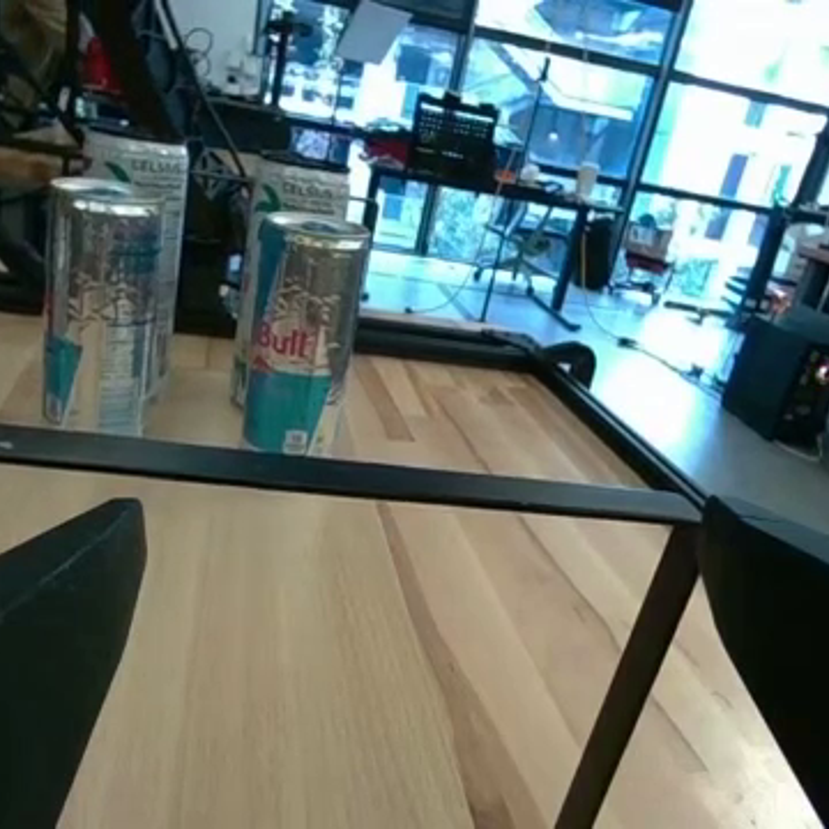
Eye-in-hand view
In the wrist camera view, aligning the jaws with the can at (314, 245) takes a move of 0.035 m to the left and 0.008 m up.
